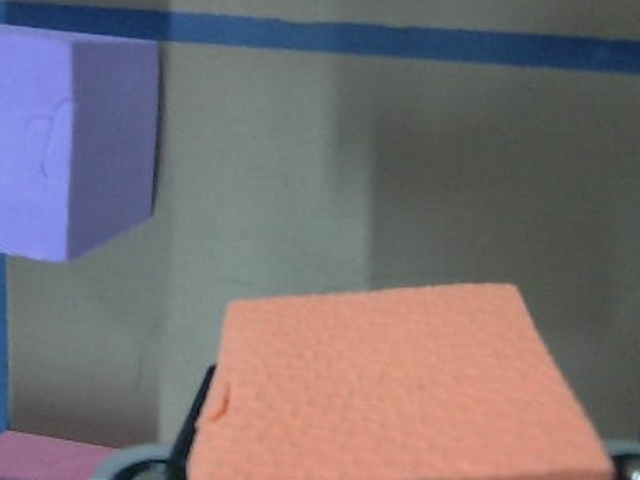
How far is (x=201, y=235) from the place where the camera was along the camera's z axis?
10.65 inches

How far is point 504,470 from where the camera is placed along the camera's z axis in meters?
0.10

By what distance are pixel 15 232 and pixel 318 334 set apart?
0.12 meters

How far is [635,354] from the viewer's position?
25.1cm

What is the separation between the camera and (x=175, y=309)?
0.28 meters

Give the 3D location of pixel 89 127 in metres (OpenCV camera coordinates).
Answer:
(-0.065, -0.032, 0.216)

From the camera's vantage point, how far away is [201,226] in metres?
0.27

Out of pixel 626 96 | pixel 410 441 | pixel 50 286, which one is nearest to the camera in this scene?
pixel 410 441

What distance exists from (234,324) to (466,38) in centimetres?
13.9

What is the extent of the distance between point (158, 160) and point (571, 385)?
15.9cm

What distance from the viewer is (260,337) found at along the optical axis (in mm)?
135

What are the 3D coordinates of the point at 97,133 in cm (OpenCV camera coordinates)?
(-6.4, -3.1, 22.1)

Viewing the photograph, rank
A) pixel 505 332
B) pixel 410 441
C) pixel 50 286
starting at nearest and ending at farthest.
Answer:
pixel 410 441 < pixel 505 332 < pixel 50 286

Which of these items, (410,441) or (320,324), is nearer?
(410,441)

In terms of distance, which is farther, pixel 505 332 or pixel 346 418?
pixel 505 332

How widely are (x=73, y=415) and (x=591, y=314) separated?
19.3 centimetres

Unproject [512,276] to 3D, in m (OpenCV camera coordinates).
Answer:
(0.063, 0.012, 0.253)

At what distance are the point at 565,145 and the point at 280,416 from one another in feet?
0.53

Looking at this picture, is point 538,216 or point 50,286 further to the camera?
point 50,286

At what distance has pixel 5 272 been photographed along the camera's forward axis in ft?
0.95

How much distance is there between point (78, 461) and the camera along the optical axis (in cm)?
28.9

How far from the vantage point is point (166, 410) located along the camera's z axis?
0.946 ft

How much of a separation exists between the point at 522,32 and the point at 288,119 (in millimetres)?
79
